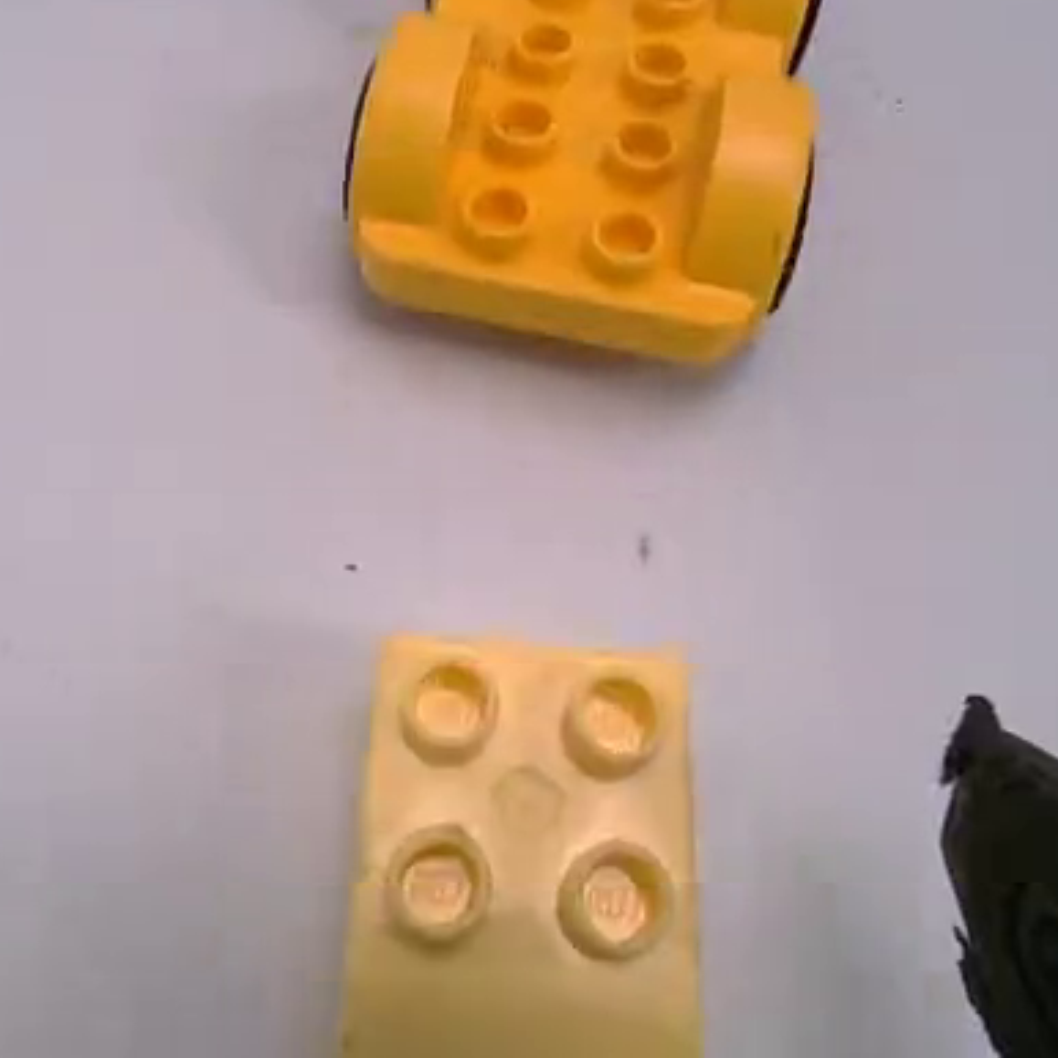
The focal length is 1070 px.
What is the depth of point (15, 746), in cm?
12.4
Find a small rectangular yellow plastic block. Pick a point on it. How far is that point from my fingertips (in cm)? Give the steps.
Where the fingertips would meet: at (426, 799), depth ≈ 9.5 cm
Small rectangular yellow plastic block: at (522, 919), depth ≈ 9.6 cm
Forward = object depth − fingertip depth = 9.6 − 9.5 = 0.1 cm
Right of the fingertips ≈ 0.9 cm
Down from the fingertips ≈ 1.1 cm
Total distance = √(forward² + right² + down²) = √(0.1² + 0.9² + 1.1²) = 1.4 cm
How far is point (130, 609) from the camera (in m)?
0.13
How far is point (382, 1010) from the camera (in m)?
0.09
